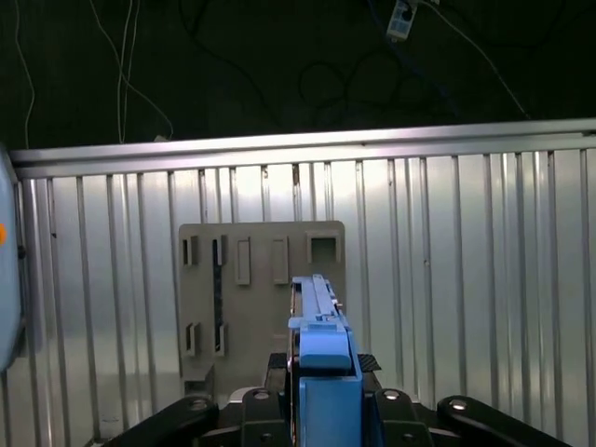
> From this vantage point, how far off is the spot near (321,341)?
135 mm
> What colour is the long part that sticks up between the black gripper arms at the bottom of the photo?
Light blue
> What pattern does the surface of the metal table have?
It has parallel straight grooves running along it, like slats.
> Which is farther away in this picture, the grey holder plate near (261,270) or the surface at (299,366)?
the grey holder plate near (261,270)
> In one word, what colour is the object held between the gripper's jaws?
Blue
